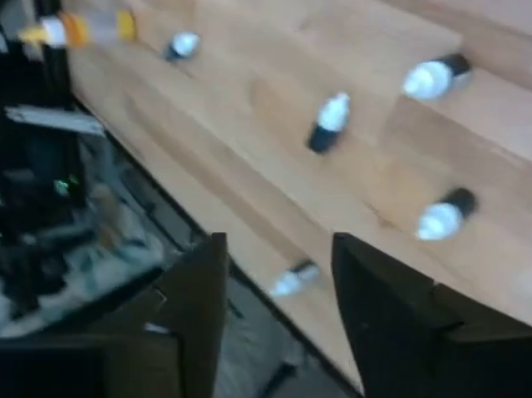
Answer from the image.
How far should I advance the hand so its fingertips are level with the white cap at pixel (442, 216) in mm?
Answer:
106 millimeters more.
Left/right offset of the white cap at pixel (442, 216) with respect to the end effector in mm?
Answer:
Just about 96 millimeters right.
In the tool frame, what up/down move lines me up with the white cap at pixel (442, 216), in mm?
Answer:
It's 38 millimeters down in the gripper's frame.
